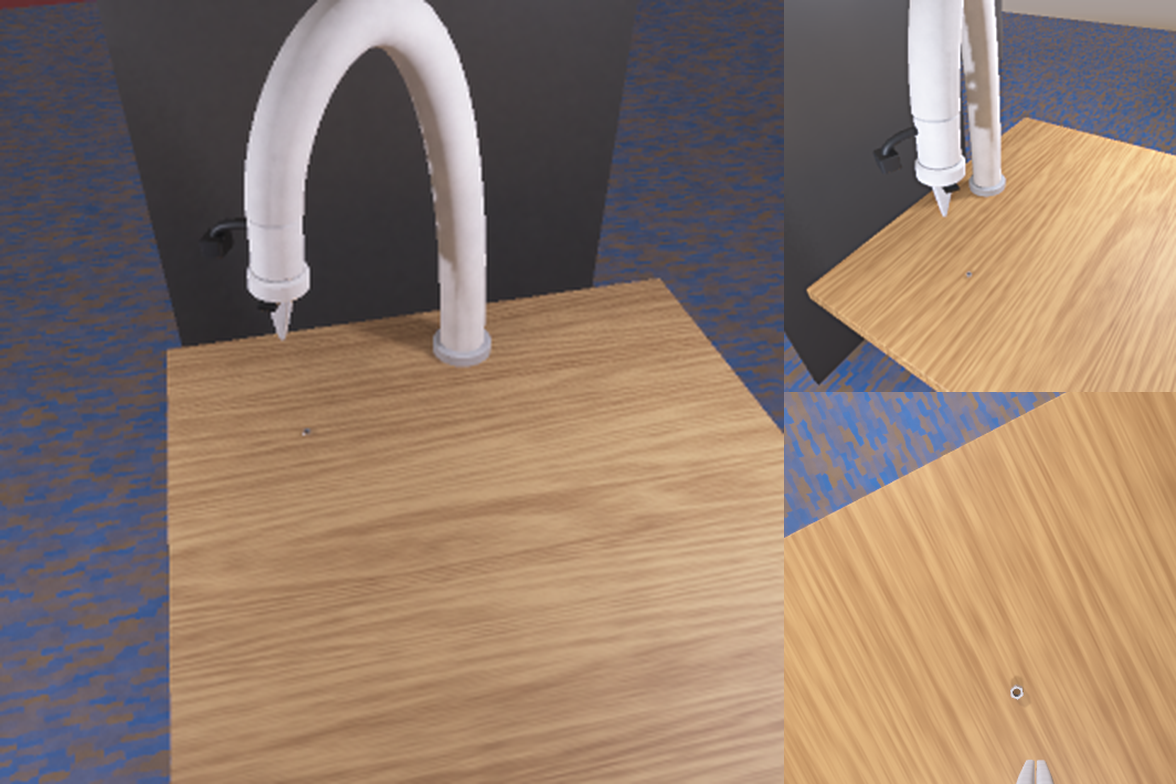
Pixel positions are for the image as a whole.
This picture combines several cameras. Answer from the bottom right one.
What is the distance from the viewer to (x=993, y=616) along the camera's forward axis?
0.274m

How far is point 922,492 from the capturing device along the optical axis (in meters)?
0.281

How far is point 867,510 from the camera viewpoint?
291 mm

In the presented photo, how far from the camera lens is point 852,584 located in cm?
29.7

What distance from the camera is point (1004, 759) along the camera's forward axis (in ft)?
0.915

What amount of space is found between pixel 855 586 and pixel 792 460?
36.25 inches

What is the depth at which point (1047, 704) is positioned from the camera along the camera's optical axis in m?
0.269

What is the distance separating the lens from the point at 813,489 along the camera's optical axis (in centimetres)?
103.7

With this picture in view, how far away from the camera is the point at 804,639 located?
1.009 ft

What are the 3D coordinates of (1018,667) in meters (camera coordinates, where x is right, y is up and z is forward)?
(0.032, -0.064, 0.272)

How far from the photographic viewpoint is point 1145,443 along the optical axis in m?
0.242

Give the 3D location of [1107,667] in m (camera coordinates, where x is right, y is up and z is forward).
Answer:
(0.103, -0.064, 0.257)

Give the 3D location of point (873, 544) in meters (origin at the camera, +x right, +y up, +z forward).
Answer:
(-0.082, 0.035, 0.291)
